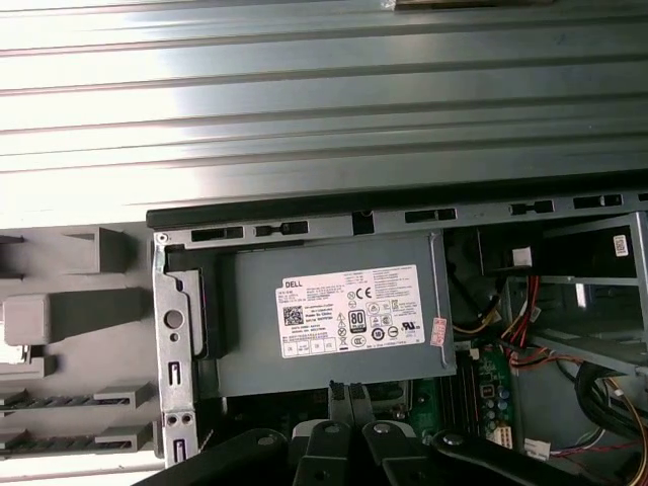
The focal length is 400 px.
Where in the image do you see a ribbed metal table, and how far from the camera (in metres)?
(304,101), 0.386 metres

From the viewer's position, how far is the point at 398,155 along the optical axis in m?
0.38

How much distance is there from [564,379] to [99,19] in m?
0.56

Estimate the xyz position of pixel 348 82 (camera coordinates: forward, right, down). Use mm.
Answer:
(387, 24, -161)

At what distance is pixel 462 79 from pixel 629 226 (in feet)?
0.75

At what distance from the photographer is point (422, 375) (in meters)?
0.21

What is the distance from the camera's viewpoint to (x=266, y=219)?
20.8 cm

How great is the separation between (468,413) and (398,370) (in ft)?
0.58

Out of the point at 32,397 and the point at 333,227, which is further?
the point at 32,397

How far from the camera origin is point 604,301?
364 millimetres

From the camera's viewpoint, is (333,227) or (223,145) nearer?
(333,227)

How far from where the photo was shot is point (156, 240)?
0.21 metres

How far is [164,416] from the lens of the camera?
0.646 ft

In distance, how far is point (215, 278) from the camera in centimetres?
20.7

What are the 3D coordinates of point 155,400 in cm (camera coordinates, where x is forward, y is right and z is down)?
(36.1, -15.3, 13.8)

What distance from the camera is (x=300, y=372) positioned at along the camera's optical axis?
0.21 meters

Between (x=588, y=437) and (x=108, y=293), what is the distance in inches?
16.63

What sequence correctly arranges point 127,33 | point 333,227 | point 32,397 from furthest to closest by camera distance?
point 127,33
point 32,397
point 333,227
